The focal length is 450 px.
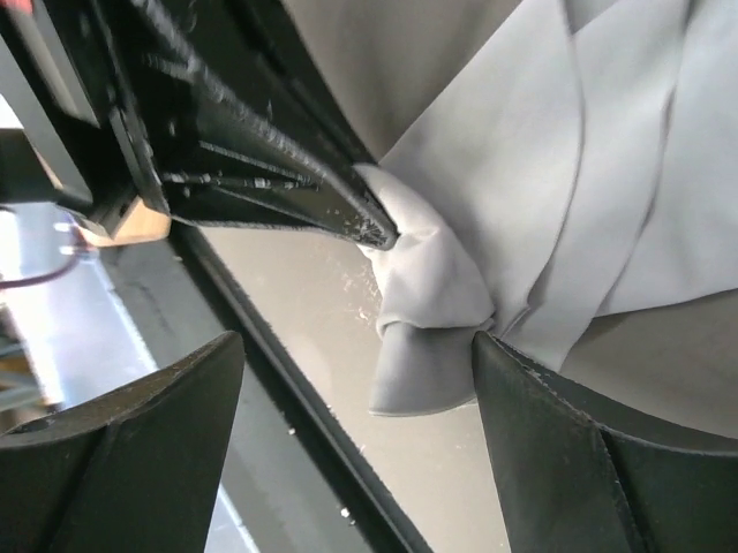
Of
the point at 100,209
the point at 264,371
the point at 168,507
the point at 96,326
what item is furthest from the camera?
the point at 96,326

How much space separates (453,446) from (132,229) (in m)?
0.26

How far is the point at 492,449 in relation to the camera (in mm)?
126

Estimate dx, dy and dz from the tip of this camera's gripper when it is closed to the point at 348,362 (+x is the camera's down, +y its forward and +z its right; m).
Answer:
(0.019, 0.067, -0.006)

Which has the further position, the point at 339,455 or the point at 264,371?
the point at 264,371

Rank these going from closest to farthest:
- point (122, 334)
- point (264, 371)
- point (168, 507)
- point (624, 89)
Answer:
point (168, 507) → point (624, 89) → point (264, 371) → point (122, 334)

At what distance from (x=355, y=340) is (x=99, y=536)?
0.477 ft

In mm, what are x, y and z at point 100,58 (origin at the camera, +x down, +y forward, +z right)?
(-50, 99, -60)

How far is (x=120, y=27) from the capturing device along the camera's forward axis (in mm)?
95

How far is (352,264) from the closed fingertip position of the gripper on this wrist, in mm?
59

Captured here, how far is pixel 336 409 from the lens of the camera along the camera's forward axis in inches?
9.06

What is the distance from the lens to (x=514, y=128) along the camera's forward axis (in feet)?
0.45

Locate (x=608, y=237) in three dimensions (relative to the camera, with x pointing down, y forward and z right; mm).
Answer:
(-12, 124, 66)

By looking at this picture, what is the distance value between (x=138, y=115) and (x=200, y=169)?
0.03 metres

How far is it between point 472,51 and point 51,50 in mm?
114

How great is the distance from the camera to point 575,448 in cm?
7.8

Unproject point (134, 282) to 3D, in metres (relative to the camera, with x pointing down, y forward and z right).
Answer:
(0.002, 0.377, -0.197)

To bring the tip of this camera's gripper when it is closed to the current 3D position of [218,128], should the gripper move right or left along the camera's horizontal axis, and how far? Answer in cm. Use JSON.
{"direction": "left", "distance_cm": 4.1}

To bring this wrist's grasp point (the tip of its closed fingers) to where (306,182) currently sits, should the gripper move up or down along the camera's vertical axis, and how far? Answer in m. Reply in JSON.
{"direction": "up", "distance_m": 0.051}

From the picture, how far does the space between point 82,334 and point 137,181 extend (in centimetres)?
48.4

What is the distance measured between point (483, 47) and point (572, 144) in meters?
0.04

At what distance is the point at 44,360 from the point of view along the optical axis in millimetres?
730

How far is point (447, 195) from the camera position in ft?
0.52

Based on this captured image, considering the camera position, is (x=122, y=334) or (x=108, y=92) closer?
(x=108, y=92)

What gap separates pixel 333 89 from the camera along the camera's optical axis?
0.19 metres

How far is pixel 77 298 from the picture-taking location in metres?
0.51
